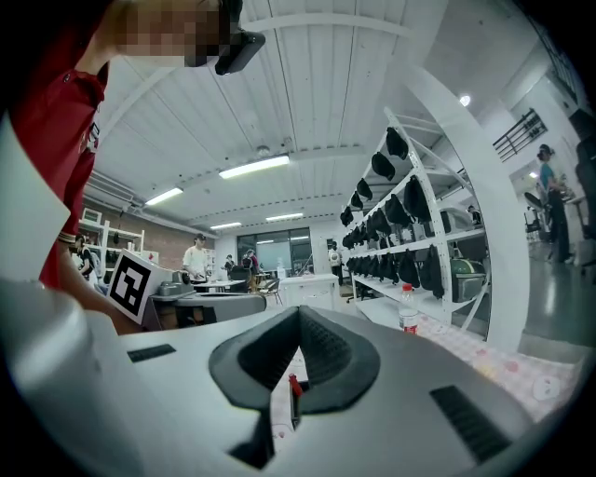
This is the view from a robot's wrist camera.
Could you check if the surface at column 218, row 224 is closer to the camera than 10 metres? Yes or no? -> Yes
Depth to the surface at column 300, row 257, please. -> About 4.32 metres.
In this picture, how far from the camera is the surface at column 198, row 123? -> Roughly 1.35 metres from the viewpoint.
How far would I have to move to get from the surface at column 198, row 123 to the surface at column 300, row 257 in a straight line? -> Roughly 3.94 metres in a straight line.
Compared with the surface at column 299, row 160, is the surface at column 354, row 119 farther from the camera? Yes or no? -> No
Check: the surface at column 192, row 219 nearer than 2.9 metres to camera? Yes or no? -> No
Camera-to-surface at column 183, row 232 range? -> Estimated at 4.23 metres.
